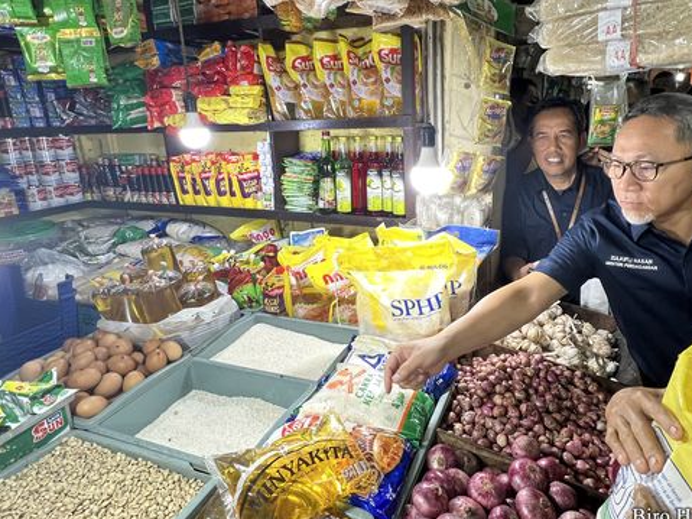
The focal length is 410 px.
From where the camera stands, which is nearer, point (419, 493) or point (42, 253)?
point (419, 493)

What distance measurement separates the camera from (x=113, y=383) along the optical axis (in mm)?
1813

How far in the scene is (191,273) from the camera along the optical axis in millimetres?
2499

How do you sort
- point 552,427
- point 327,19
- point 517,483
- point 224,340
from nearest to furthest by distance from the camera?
point 517,483
point 552,427
point 224,340
point 327,19

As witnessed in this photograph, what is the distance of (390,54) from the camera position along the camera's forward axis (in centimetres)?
223

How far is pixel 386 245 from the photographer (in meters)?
1.87

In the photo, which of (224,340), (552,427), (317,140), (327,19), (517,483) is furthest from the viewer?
(317,140)

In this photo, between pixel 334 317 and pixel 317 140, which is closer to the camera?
pixel 334 317

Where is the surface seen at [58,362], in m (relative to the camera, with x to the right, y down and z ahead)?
(-1.16, 0.41, 1.94)

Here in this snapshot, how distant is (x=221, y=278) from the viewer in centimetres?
260

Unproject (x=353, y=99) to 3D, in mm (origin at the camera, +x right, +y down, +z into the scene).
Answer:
(62, -1015, 2523)

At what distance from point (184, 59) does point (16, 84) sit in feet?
4.50

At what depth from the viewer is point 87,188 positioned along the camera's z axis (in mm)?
4078

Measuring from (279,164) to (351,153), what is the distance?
1.73 feet

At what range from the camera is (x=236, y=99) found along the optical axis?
2.83 metres

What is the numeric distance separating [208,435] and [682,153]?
1976 millimetres

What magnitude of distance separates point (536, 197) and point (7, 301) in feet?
12.6

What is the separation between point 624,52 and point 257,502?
191 cm

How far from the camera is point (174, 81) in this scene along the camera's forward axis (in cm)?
311

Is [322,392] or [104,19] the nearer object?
[322,392]

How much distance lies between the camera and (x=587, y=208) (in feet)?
8.01

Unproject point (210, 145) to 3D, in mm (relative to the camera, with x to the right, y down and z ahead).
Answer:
(-1137, -1010, 3689)

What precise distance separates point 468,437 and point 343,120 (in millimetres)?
1902
